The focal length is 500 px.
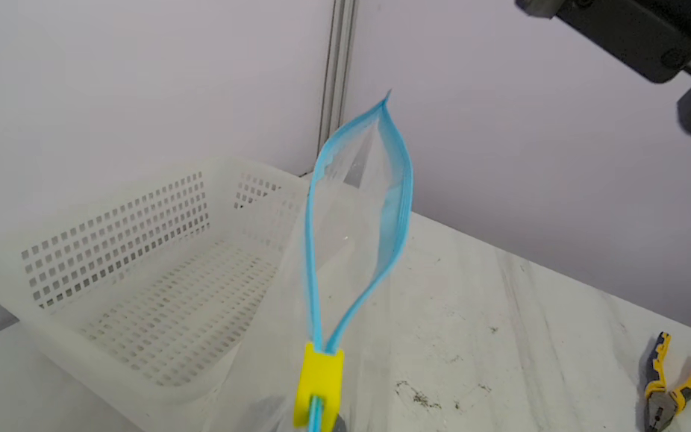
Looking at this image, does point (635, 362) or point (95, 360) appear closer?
point (95, 360)

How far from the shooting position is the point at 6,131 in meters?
0.47

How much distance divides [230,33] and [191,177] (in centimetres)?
19.1

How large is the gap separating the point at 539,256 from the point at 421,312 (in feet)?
0.99

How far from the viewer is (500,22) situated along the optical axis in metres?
0.76

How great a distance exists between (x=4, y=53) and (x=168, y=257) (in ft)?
0.91

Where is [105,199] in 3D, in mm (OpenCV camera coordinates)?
(-267, -18, 543)

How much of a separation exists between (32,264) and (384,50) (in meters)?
0.62

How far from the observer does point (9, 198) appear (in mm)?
491

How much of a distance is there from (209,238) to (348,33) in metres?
0.42

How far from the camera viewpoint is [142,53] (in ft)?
1.85

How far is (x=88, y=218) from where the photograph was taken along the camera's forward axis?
52.7cm

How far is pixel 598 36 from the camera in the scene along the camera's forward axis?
21.1cm

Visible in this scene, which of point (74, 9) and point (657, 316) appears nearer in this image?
point (74, 9)

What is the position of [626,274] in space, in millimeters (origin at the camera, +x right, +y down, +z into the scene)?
(415, 80, 780)

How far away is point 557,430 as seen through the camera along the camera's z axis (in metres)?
0.51

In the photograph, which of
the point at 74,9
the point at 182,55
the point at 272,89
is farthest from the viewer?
the point at 272,89

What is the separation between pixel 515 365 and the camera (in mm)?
580

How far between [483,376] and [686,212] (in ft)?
1.28

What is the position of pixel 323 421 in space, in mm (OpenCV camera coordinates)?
(-5, 37, 101)

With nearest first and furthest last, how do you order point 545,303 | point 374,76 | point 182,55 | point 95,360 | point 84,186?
point 95,360
point 84,186
point 182,55
point 545,303
point 374,76

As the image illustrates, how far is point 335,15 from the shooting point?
852 millimetres

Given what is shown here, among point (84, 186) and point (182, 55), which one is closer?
point (84, 186)
